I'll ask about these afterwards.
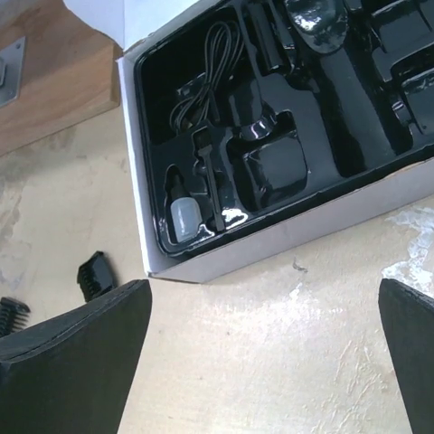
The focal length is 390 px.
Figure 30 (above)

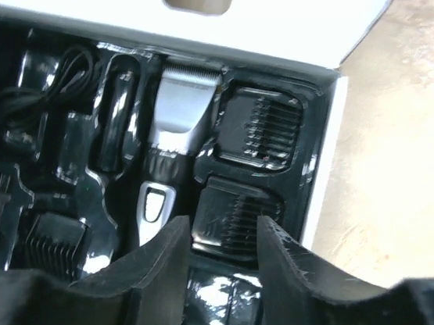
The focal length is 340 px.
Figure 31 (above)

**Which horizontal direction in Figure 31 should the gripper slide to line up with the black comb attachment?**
Left

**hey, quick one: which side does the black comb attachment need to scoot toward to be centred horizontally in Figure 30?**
Right

